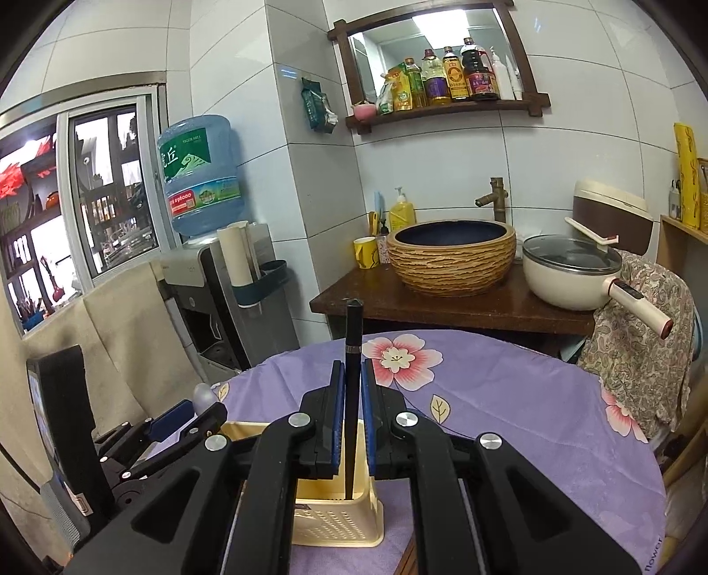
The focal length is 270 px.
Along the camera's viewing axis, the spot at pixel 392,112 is 78 cm out.
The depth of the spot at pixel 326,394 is 10 cm.
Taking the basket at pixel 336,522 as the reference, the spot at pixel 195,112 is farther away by 64 cm.
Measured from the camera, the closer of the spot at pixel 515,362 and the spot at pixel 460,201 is the spot at pixel 515,362.
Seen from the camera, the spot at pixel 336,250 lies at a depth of 94 cm.
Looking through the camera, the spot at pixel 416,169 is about 93 cm away.
